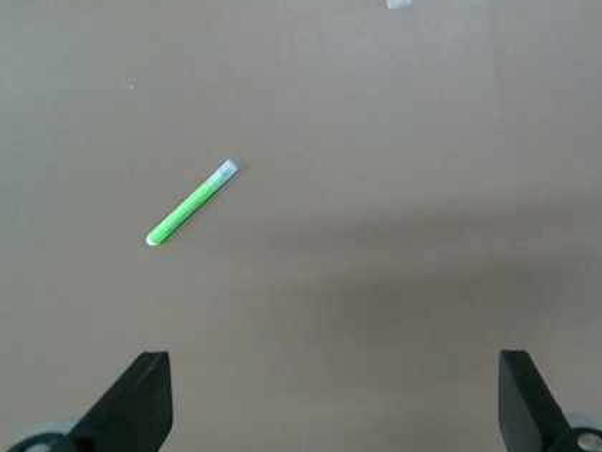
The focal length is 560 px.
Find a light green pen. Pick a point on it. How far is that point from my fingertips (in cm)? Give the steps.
Where the fingertips would meet: at (336, 362), depth ≈ 16.4 cm
Light green pen: at (205, 190), depth ≈ 60.1 cm
Forward = object depth - fingertip depth = 60.1 - 16.4 = 43.7 cm
Right of the fingertips ≈ -16.9 cm
Down from the fingertips ≈ -2.2 cm
Distance = √(forward² + right² + down²) = √(43.7² + (-16.9)² + (-2.2)²) = 46.9 cm
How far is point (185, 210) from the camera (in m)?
0.606
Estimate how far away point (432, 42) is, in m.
0.569
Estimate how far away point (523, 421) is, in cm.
12.4
